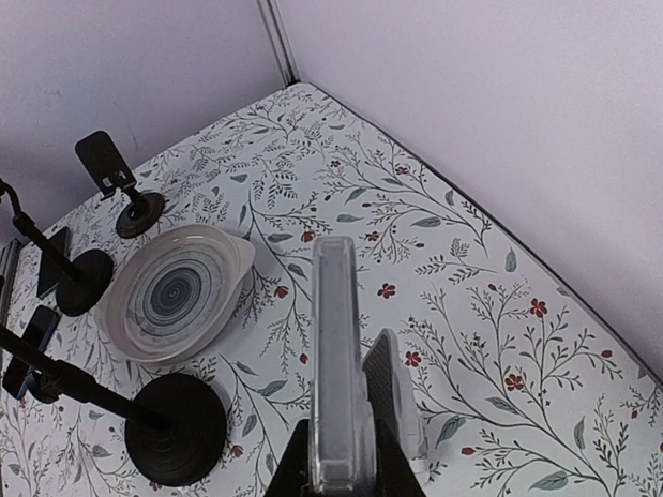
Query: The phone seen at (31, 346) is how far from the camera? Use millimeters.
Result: 167 mm
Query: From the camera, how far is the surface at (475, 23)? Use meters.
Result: 0.252 m
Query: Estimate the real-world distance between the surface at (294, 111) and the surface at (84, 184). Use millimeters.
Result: 477 mm
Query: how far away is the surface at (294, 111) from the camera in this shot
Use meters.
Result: 0.604 m
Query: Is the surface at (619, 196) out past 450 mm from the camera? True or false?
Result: false
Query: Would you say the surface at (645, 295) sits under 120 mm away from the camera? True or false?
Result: false
